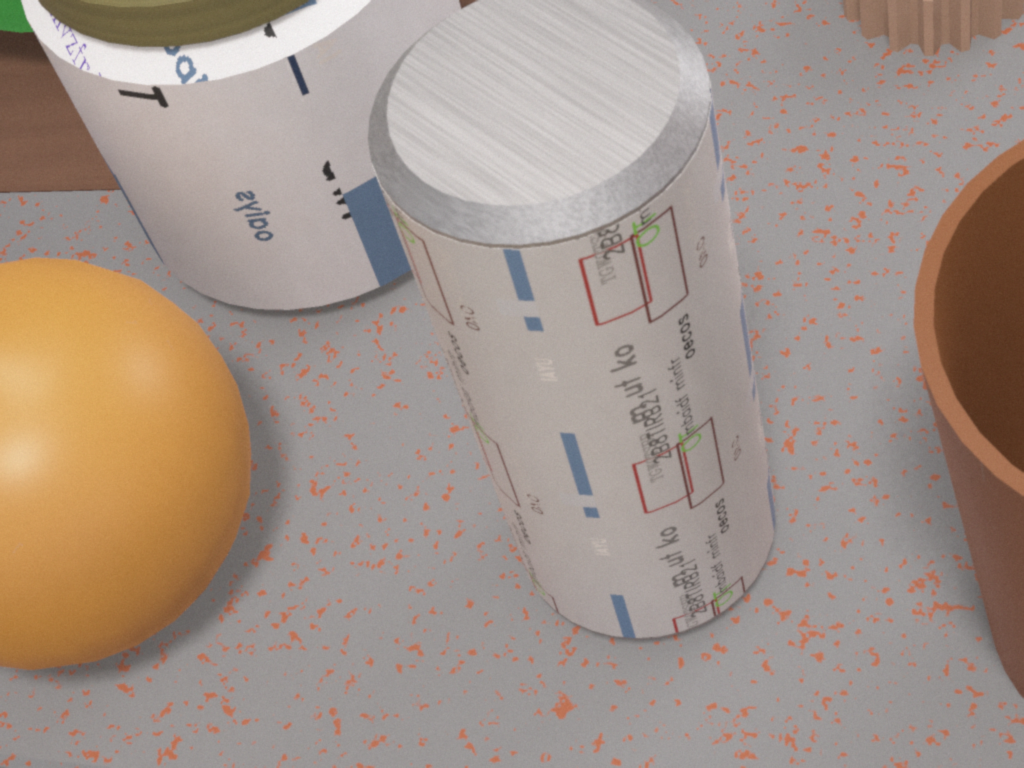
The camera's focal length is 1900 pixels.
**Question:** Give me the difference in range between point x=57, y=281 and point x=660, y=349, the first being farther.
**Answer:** around 66 millimeters

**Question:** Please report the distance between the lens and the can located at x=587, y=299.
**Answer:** around 286 millimeters

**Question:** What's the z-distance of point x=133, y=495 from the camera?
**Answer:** around 354 millimeters

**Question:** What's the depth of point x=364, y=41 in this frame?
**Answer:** around 386 millimeters

